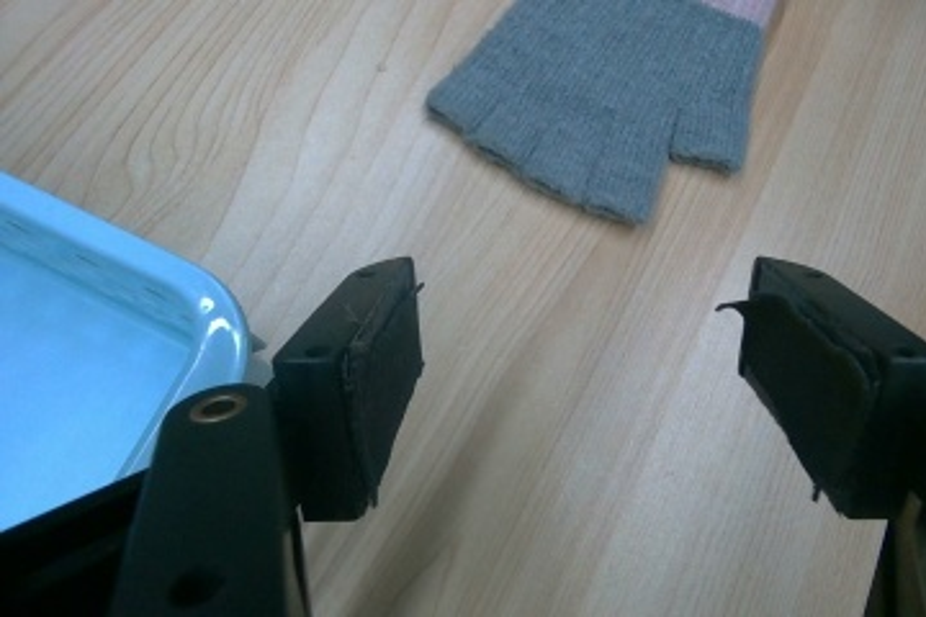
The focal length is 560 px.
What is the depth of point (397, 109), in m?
0.21
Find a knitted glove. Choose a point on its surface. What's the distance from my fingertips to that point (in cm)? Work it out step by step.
Where the fingertips would meet: at (570, 284), depth: about 10.8 cm
Knitted glove: at (600, 86), depth: about 22.0 cm
Forward = object depth - fingertip depth = 22.0 - 10.8 = 11.2 cm
Right of the fingertips: about 1.7 cm
Down from the fingertips: about -8.3 cm
Straight-line distance = sqrt(forward^2 + right^2 + down^2) = sqrt(11.2^2 + 1.7^2 + (-8.3)^2) = 14.0 cm
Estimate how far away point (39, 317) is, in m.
0.17
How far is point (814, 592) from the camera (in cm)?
17.6
